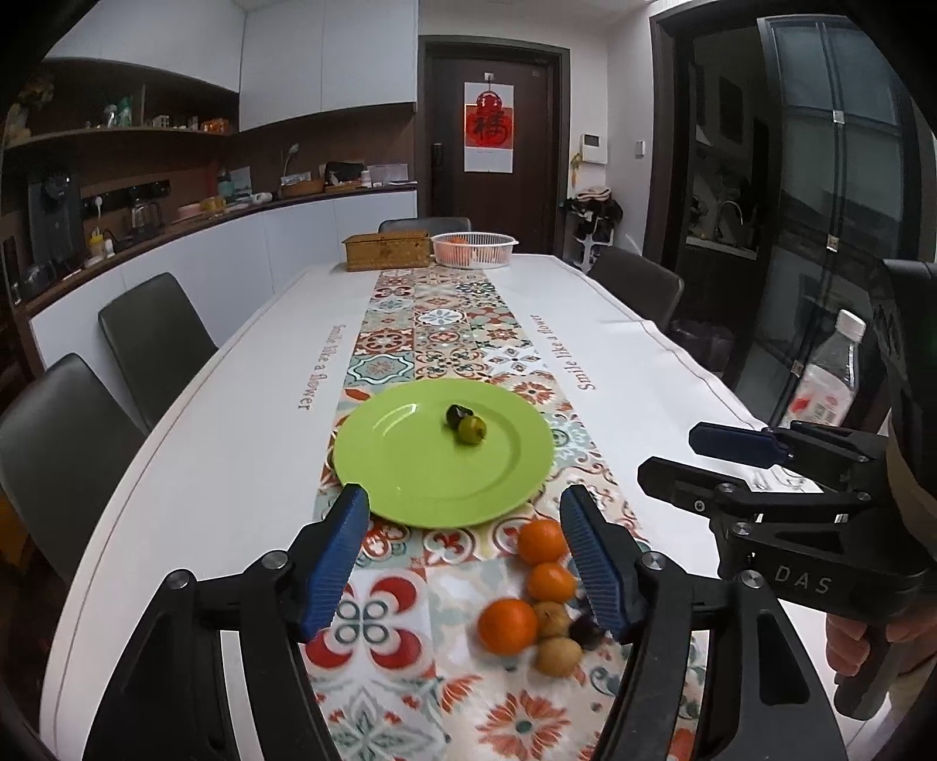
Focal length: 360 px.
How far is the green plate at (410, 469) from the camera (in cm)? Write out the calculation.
True span ~ 21.8 cm
Edge pixels: (331, 453), (554, 453)
Apparent span = 554 - 331 = 223 px
Distance from the camera = focal length * true span / apparent span = 360 * 21.8 / 223 = 35.2 cm
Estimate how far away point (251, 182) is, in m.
1.68
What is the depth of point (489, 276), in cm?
94.0
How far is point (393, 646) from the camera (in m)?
0.20
